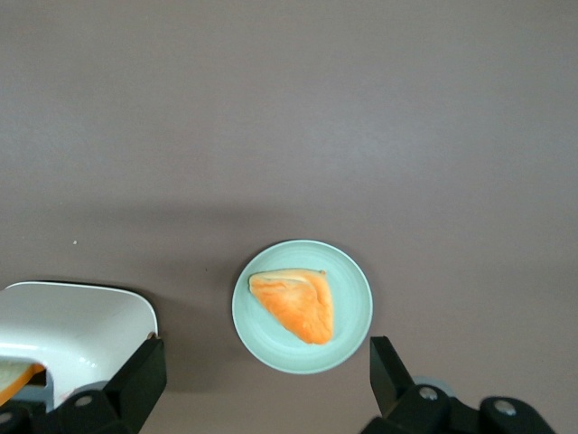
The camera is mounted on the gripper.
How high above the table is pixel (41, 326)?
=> Roughly 138 mm
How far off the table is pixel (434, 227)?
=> Roughly 0 mm
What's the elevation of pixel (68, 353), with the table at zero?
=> Roughly 160 mm
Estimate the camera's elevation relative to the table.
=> Roughly 500 mm
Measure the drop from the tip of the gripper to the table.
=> Roughly 353 mm
